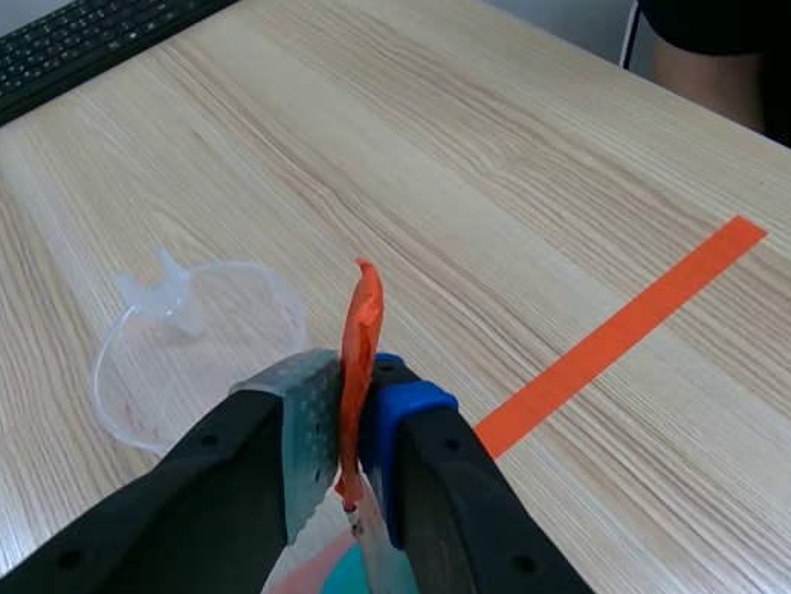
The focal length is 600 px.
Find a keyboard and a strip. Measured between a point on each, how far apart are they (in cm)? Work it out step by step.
Keyboard: at (25, 67), depth ~ 54.7 cm
Strip: at (599, 350), depth ~ 31.3 cm
Gap across the image ~ 52.8 cm
Depth gap = 54.7 - 31.3 = 23.4 cm
Straight-line distance = sqrt(gap across the image**2 + depth gap**2) = sqrt(52.8**2 + 23.4**2) = 57.8 cm
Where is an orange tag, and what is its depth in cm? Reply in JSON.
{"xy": [364, 318], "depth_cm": 11.0}
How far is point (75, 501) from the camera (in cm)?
32.3
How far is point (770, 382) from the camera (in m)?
0.288
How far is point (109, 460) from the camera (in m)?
0.333
